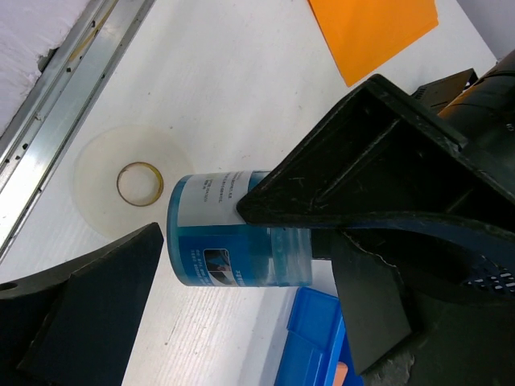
To find the roll in a copy of this photo rotated 180 degrees, should you look on the left or right? Answer: right
Which way, left or right, should you tell someone standing in front of the camera and facing it to turn so the roll is straight ahead? Answer: right
